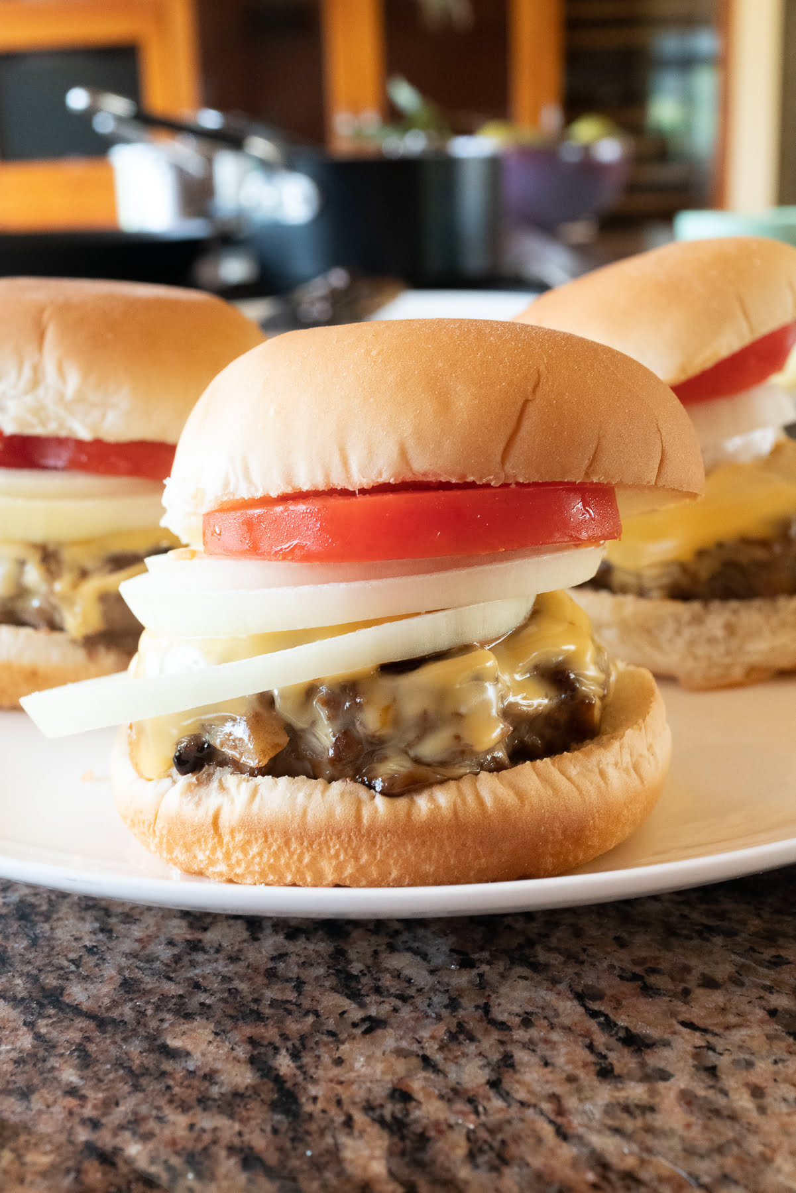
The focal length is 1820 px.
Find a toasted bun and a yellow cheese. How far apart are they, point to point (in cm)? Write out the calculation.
Toasted bun: pixel (412, 824), depth ≈ 33.6 cm
Yellow cheese: pixel (390, 692), depth ≈ 34.5 cm
Offset across the image ≈ 2.4 cm
Depth offset = 34.5 - 33.6 = 0.9 cm
Total distance = √(offset across the image² + depth offset²) = √(2.4² + 0.9²) = 2.6 cm
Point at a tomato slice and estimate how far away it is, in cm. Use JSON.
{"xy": [411, 523], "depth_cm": 33.5}
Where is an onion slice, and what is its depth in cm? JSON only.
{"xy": [268, 668], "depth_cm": 33.8}
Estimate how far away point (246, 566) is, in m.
0.35
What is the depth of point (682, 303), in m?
0.44
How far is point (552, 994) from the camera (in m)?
0.31
